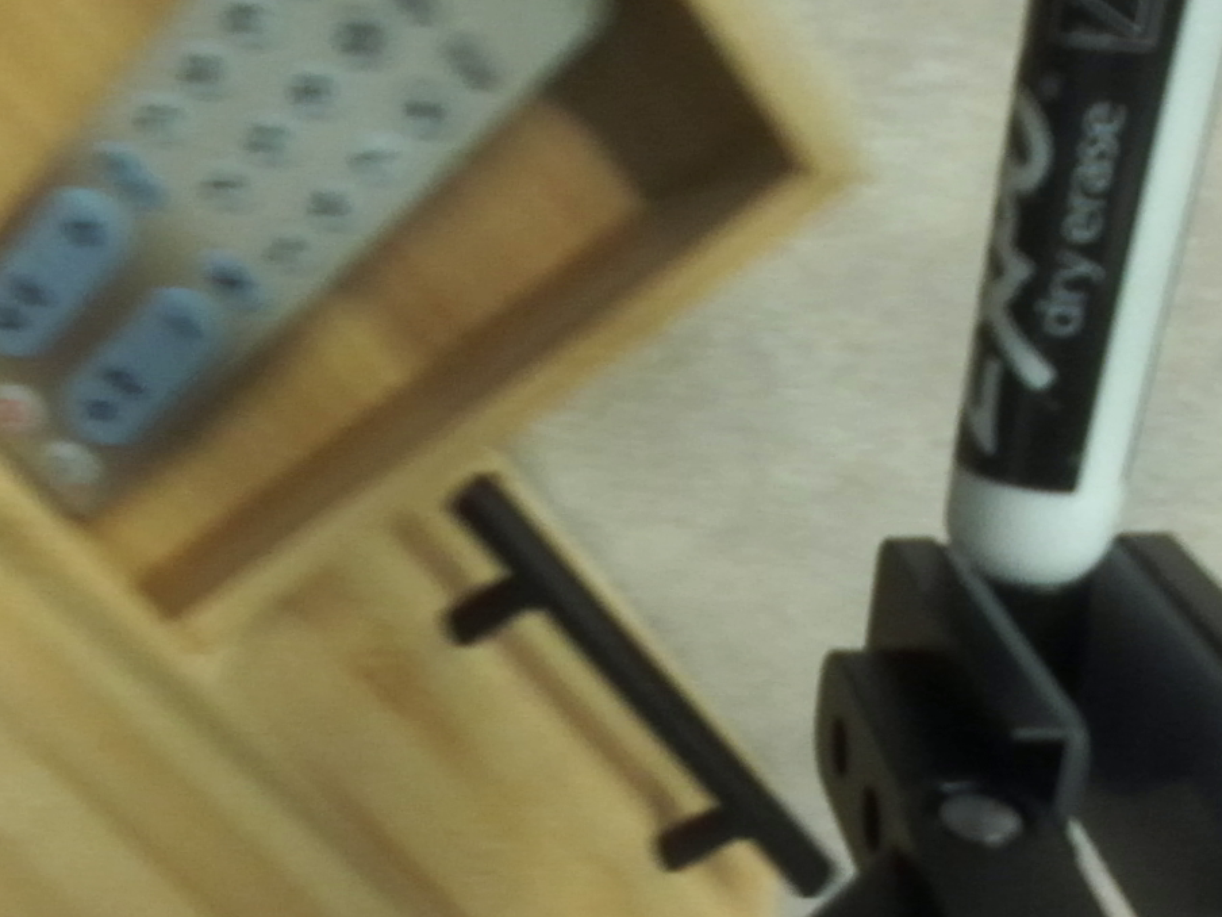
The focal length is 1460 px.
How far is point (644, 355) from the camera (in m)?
0.376
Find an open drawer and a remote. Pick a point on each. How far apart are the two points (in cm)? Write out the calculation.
Open drawer: at (523, 394), depth: about 22.1 cm
Remote: at (306, 150), depth: about 24.5 cm
Gap across the image: about 5.8 cm
Depth gap = 24.5 - 22.1 = 2.4 cm
Total distance = sqrt(gap across the image^2 + depth gap^2) = sqrt(5.8^2 + 2.4^2) = 6.3 cm
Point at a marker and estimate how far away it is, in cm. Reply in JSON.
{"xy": [1090, 204], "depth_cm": 13.2}
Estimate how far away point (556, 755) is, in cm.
33.6
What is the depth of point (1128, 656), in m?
0.150
